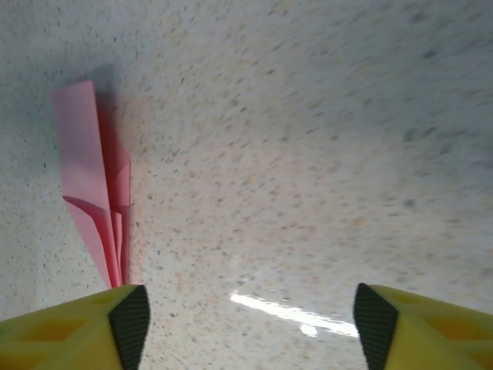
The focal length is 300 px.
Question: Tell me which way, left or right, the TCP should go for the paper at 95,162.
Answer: left

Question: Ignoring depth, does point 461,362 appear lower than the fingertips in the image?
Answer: yes

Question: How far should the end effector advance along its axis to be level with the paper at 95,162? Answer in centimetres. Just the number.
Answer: 16.9

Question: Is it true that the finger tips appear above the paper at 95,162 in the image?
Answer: no

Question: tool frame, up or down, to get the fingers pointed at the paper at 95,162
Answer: down

